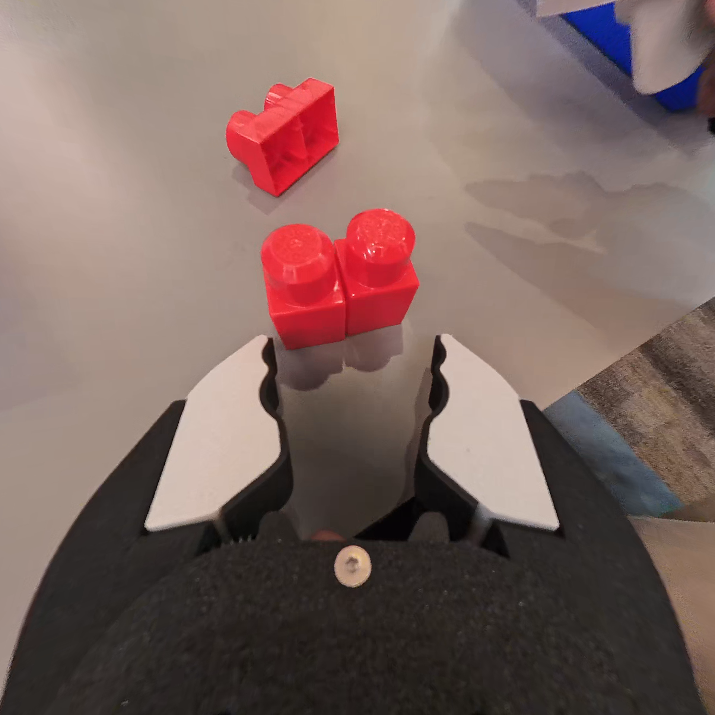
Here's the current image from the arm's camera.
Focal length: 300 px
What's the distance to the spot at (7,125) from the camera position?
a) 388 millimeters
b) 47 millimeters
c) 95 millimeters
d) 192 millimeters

d) 192 millimeters

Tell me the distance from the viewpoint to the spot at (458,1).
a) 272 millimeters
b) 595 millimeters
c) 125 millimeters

a) 272 millimeters

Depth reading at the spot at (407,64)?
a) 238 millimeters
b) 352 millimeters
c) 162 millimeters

a) 238 millimeters

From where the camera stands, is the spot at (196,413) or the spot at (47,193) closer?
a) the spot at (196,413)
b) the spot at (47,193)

a) the spot at (196,413)

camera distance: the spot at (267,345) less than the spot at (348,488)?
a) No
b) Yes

b) Yes

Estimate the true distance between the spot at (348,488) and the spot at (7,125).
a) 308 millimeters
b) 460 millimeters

a) 308 millimeters

